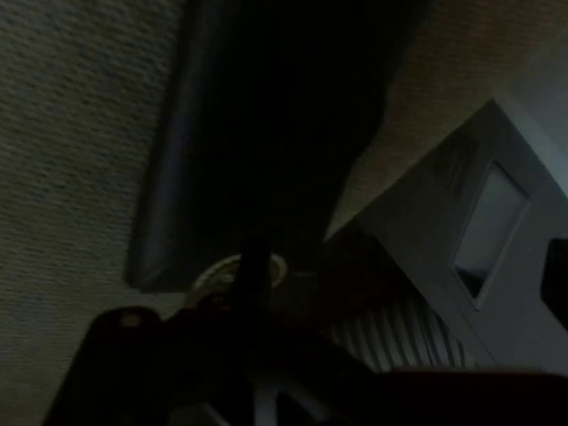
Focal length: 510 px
Q: Say the depth of pixel (53, 169). I need it in millimeters. Just the number.
A: 177
Q: Depth check: is pixel (429, 161) in front of pixel (389, 126) from the camera's point of view? Answer yes or no.
A: no
Q: dist pixel (389, 126) to pixel (494, 36)? I need it in millimeters. Just the number.
A: 50
Q: How far from the camera would you say pixel (544, 181) is? I need it in millimeters. Just the number.
A: 307
Q: Is pixel (520, 24) located more distant from the camera compared to pixel (431, 325)? Answer yes or no.
A: no
Q: Could you check if pixel (494, 36) is closer to the camera than 100 millimeters? Answer yes or no.
A: no
Q: Measure the straight-line distance from pixel (431, 325) to pixel (544, 181). I need it in millimeters. Just the number.
A: 250
